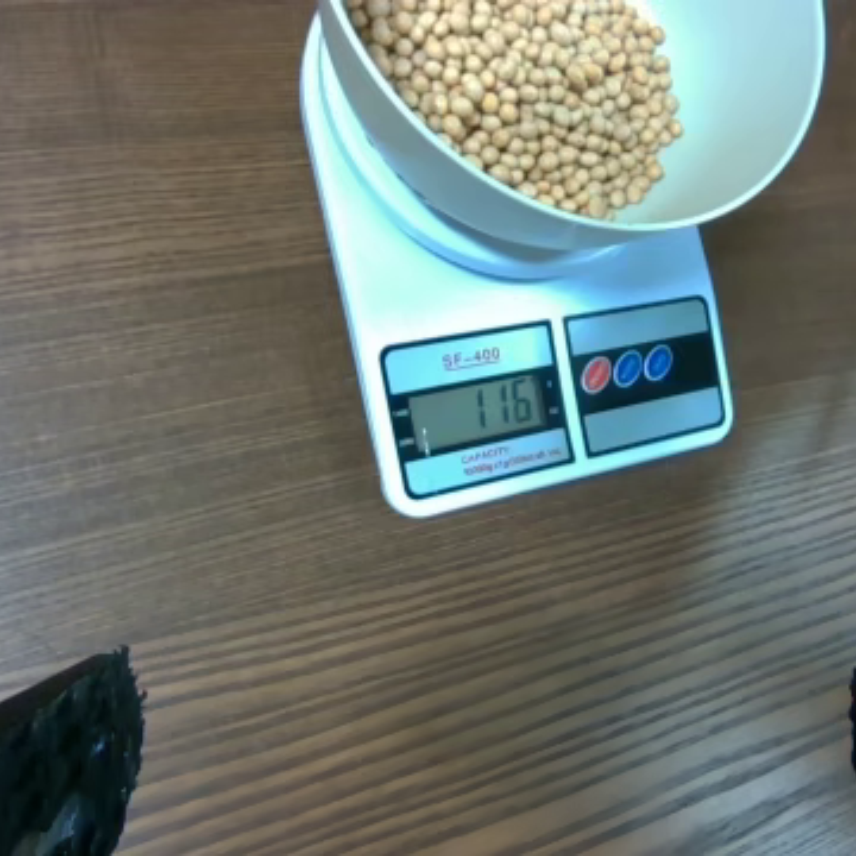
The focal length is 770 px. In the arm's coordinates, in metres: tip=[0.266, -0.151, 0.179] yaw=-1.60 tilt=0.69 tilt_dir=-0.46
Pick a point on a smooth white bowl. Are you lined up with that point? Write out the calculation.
Smooth white bowl: pixel (743, 48)
Spot straight below the gripper: (333, 606)
Offset right in the picture ~ 0.126 m
Offset up in the picture ~ 0.200 m
Picture right, in the arm's axes = (cos(yaw), sin(yaw)) = (cos(-1.60), sin(-1.60)) = (-0.029, -1.000)
Picture up, in the arm's axes = (-sin(yaw), cos(yaw)) = (1.000, -0.029)
Move = offset right * picture right + offset up * picture up = 0.126 * (-0.029, -1.000) + 0.200 * (1.000, -0.029) = (0.196, -0.132) m
New position = tip + move = (0.266, -0.151) + (0.196, -0.132) = (0.462, -0.283) m
Distance to move = sqrt(0.196**2 + (-0.132)**2) = 0.236 m
Lined up (within 0.02 m)? 0.236 >= 0.02, so no
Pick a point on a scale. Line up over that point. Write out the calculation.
Scale: pixel (543, 353)
Spot straight below the gripper: (333, 606)
Offset right in the picture ~ 0.071 m
Offset up in the picture ~ 0.094 m
Picture right, in the arm's axes = (cos(yaw), sin(yaw)) = (cos(-1.60), sin(-1.60)) = (-0.029, -1.000)
Picture up, in the arm's axes = (-sin(yaw), cos(yaw)) = (1.000, -0.029)
Move = offset right * picture right + offset up * picture up = 0.071 * (-0.029, -1.000) + 0.094 * (1.000, -0.029) = (0.092, -0.074) m
New position = tip + move = (0.266, -0.151) + (0.092, -0.074) = (0.358, -0.225) m
Distance to move = sqrt(0.092**2 + (-0.074)**2) = 0.118 m
Lined up to begin with (within 0.02 m)? 0.118 >= 0.02, so no
